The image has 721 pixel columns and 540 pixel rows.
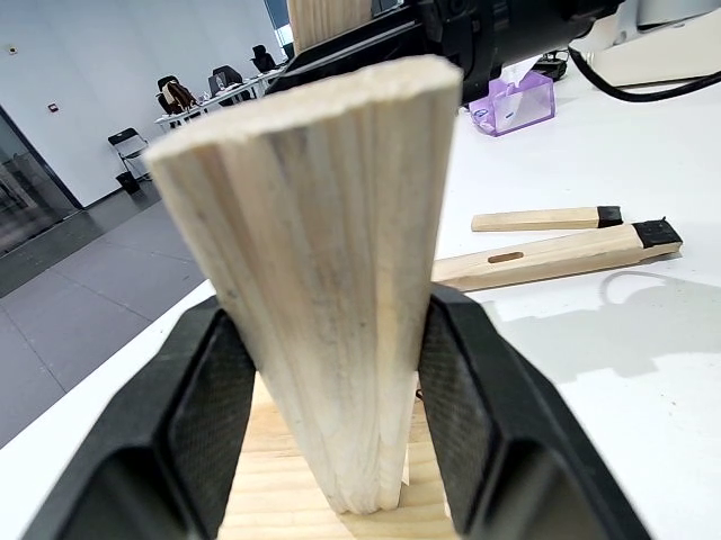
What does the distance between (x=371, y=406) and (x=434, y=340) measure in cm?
3.5

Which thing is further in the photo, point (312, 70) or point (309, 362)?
point (312, 70)

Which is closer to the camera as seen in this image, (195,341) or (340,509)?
(195,341)

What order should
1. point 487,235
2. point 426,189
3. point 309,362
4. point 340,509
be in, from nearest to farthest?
1. point 426,189
2. point 309,362
3. point 340,509
4. point 487,235

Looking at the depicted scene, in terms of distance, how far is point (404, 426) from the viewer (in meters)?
0.113

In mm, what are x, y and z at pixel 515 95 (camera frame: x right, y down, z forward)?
(261, -318, 572)

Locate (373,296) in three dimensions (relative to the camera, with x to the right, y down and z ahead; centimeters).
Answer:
(0.3, 0.2, 6.9)

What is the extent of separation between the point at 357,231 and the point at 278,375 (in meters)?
0.045

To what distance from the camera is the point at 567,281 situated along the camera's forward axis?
0.969 ft

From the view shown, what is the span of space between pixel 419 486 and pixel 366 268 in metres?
0.159

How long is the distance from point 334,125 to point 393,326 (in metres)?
0.042

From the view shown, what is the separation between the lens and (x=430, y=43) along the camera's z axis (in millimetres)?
135

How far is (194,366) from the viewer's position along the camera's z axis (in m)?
0.062

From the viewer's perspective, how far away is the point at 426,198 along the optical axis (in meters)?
0.059

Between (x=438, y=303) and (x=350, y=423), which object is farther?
(x=350, y=423)

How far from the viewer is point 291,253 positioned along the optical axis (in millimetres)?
62

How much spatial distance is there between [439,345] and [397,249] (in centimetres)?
2.3

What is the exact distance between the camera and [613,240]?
287 millimetres

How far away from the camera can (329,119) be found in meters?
0.051

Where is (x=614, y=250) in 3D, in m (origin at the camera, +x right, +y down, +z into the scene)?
(0.210, -0.028, 0.281)

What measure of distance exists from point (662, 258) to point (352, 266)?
0.336 m

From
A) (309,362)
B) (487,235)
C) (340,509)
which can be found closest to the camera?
(309,362)

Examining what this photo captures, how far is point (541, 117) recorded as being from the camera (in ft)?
1.984
